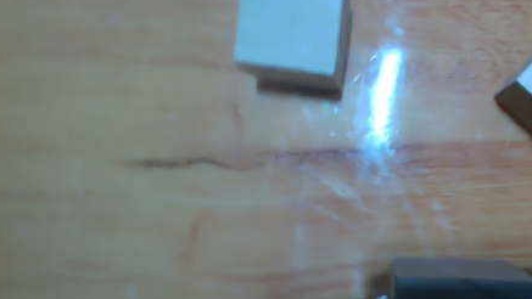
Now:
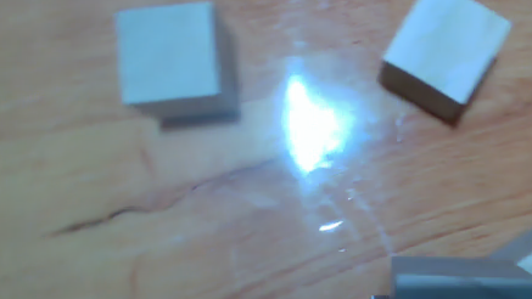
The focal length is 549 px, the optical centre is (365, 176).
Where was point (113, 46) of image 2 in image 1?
out of view
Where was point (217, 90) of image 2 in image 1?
[333, 71]
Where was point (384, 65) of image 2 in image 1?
[511, 84]
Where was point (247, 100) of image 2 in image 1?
[350, 82]
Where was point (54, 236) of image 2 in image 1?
[129, 168]
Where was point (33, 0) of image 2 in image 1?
out of view
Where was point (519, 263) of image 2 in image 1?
out of view
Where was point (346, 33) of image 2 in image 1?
[474, 37]
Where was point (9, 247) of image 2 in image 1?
[83, 167]
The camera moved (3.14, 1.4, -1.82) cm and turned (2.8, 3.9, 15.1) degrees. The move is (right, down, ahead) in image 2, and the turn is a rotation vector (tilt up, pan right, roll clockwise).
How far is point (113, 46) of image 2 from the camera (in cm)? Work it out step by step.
Same point in image 1: out of view, so can't triangulate
Depth ≈ 33.2 cm
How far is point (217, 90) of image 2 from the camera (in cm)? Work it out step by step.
Same point in image 1: (333, 71)
Lens distortion: small
Corrected for the turn = (333, 71) rotated by (-2.8, -3.9, -15.1) degrees = (273, 114)
Shift in x = 273 − 217 = 56 px
Pixels from centre = 273 − 365 = -92 px
Depth = (focal length × move right − pixels from centre × move ahead) ÷ shift = (549 × 3.14 − (-92) × (-1.82)) ÷ 56 = (1723.86 − 167.44) ÷ 56 = 1556.42 ÷ 56 = 27.8 cm
